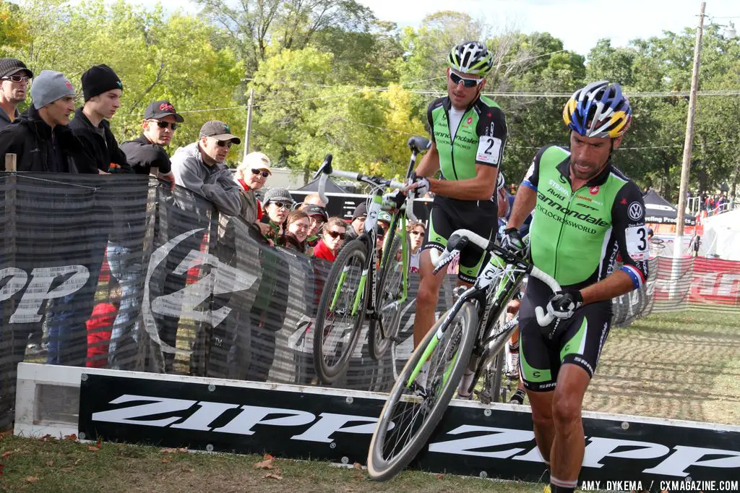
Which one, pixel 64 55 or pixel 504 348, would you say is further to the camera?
pixel 64 55

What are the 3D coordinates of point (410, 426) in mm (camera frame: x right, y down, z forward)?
(256, 1130, 5367)

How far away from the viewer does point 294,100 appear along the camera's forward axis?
57.8 meters

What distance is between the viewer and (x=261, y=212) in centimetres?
946

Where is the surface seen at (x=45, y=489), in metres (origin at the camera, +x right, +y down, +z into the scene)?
(-2.03, 1.52, 5.36)

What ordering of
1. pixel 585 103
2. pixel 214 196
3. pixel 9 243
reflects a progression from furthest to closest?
pixel 214 196
pixel 9 243
pixel 585 103

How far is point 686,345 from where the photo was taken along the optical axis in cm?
1658

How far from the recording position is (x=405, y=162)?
193ft

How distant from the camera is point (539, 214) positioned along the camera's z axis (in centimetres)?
553

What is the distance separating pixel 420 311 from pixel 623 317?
42.6 ft

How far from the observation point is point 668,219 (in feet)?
148

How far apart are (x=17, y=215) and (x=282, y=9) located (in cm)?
6873

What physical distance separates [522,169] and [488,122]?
2621 inches

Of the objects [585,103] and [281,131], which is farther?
[281,131]

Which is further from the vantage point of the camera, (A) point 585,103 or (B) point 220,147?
(B) point 220,147

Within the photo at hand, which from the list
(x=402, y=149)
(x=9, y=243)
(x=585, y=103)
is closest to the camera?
(x=585, y=103)

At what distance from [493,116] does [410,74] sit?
6928 centimetres

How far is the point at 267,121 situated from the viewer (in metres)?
57.7

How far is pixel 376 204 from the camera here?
6398mm

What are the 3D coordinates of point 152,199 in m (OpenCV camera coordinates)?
(-1.80, -0.39, 7.10)

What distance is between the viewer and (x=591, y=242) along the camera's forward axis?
17.4ft

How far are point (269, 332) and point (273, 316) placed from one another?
17 cm

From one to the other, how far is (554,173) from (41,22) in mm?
50672
